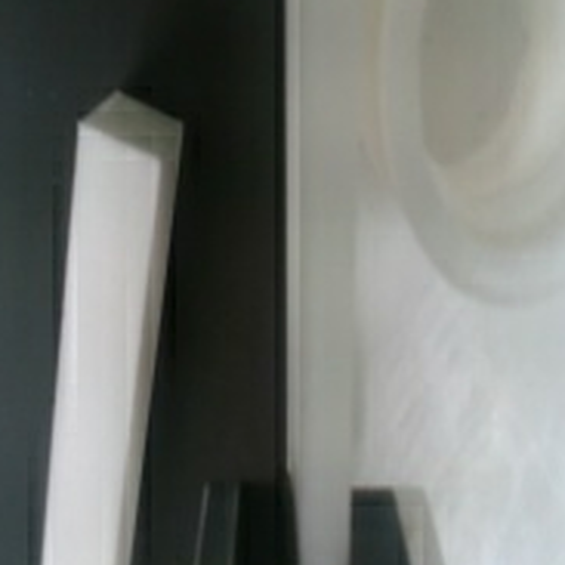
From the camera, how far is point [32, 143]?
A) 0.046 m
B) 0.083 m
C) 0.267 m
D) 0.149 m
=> D) 0.149 m
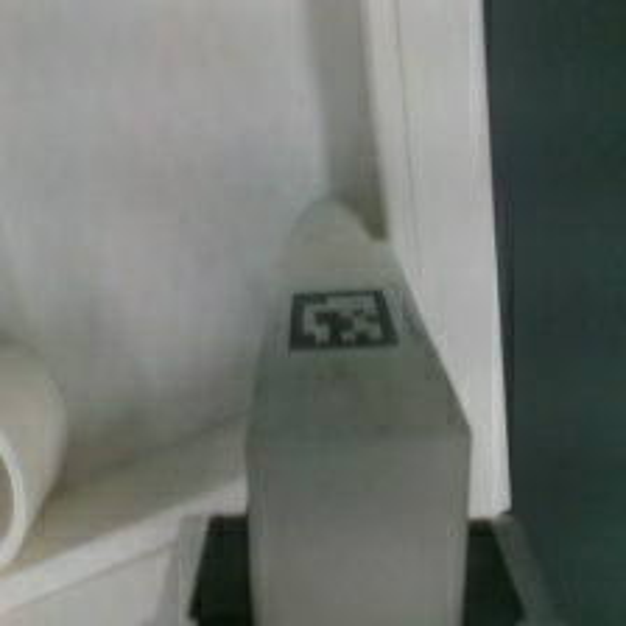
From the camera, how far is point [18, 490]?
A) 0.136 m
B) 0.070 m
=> A) 0.136 m
